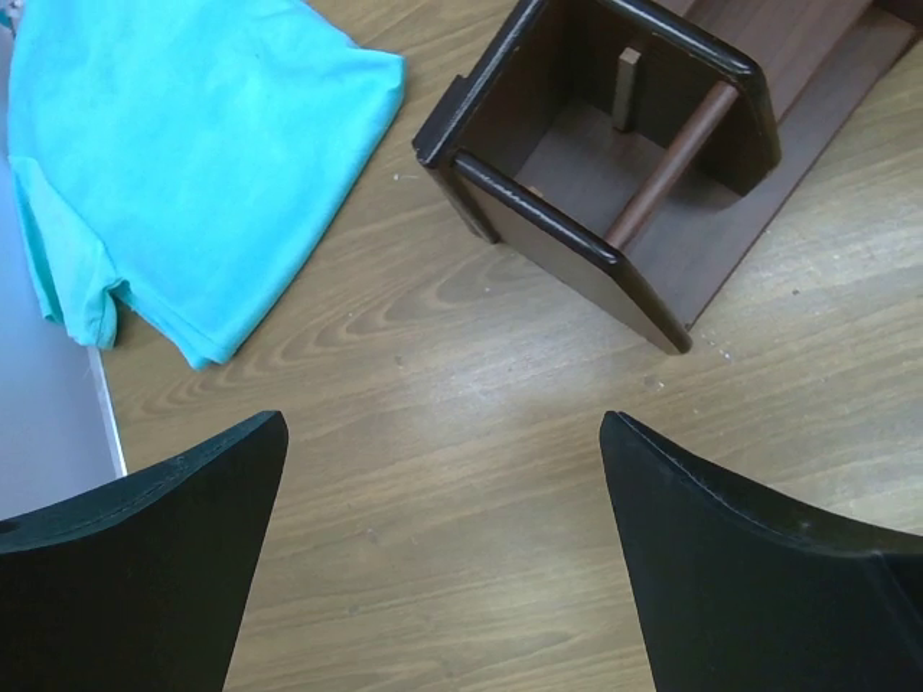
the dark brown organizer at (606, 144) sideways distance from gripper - 7.6 cm to the right
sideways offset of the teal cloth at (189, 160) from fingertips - 18.3 cm to the left
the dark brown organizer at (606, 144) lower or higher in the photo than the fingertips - higher
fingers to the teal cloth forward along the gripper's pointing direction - 26.8 cm
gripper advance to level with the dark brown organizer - 17.4 cm
